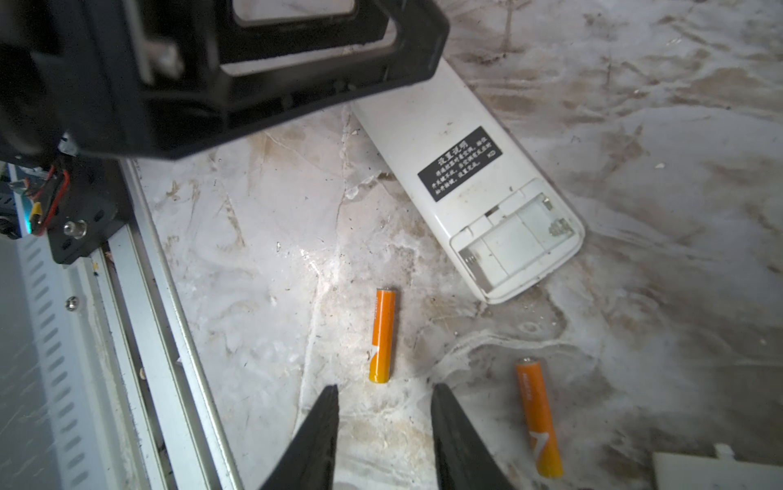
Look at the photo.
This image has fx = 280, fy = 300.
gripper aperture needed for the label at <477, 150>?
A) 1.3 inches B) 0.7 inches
B
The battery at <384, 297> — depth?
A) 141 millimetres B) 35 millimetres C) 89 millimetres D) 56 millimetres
A
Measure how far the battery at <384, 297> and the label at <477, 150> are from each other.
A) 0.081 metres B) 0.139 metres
A
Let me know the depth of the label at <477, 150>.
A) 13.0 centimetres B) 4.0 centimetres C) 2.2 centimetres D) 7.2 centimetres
A
